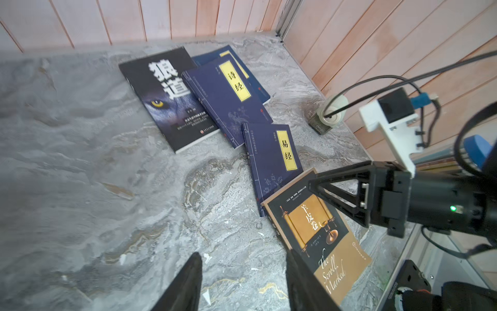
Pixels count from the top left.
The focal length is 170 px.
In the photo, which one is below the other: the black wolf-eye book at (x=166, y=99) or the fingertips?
the fingertips

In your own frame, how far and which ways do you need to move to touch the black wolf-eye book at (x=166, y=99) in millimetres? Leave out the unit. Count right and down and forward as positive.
(-152, -30, 293)

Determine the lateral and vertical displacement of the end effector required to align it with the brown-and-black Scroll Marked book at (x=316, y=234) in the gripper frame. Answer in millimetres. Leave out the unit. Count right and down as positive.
(140, 183)

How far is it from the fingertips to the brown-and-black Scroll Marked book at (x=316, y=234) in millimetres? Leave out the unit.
289

